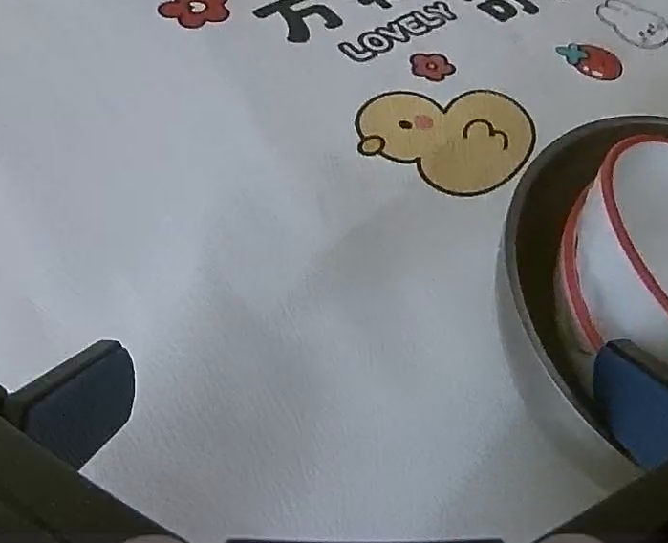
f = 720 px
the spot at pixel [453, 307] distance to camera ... 21.5 centimetres
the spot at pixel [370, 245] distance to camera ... 22.7 centimetres
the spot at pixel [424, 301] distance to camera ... 21.6 centimetres
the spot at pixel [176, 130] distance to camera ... 25.0 centimetres
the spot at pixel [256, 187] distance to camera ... 23.7 centimetres
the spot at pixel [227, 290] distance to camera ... 21.1 centimetres
